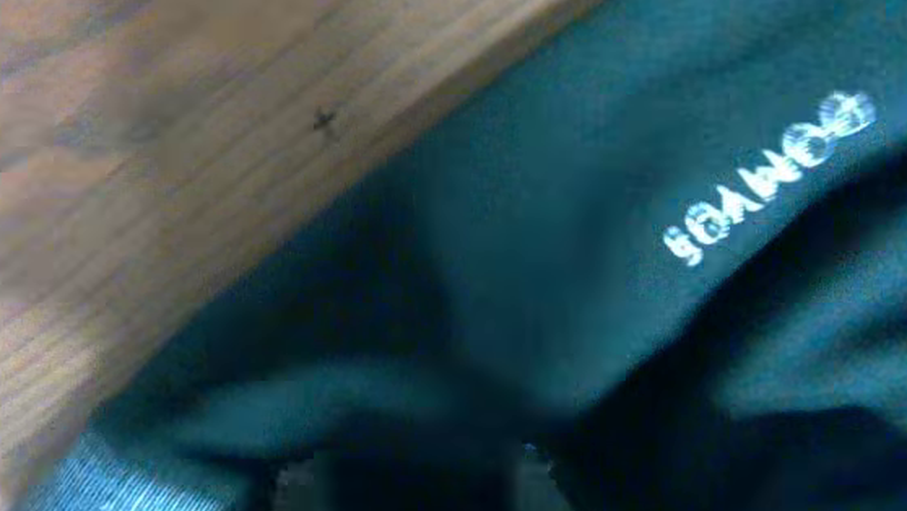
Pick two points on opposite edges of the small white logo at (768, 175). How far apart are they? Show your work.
Physical span: about 4.6 cm
Edges: (673, 252), (867, 96)
Span in the image = sqrt((867 - 673)^2 + (252 - 96)^2) = 249 px
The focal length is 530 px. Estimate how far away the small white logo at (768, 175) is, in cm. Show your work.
Depth = focal length * physical span / span in the image = 530 * 4.6 / 249 = 9.8 cm
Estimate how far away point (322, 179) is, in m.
0.110
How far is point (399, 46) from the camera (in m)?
0.104
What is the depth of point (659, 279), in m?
0.102
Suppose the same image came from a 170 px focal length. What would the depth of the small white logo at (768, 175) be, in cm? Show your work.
Depth = focal length * physical span / span in the image = 170 * 4.6 / 249 = 3.1 cm
